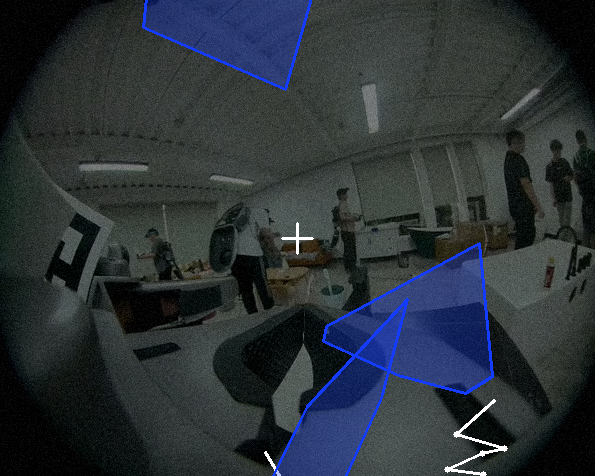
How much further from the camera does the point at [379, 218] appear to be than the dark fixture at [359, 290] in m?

2.9

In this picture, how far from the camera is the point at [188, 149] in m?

1.7

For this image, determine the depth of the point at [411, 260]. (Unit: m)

2.4

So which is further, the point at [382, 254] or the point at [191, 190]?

point at [191, 190]

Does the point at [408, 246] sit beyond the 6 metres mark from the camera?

No.

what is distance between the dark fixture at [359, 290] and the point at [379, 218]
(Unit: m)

3.4

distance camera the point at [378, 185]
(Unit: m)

3.2

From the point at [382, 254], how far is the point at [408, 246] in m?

0.8

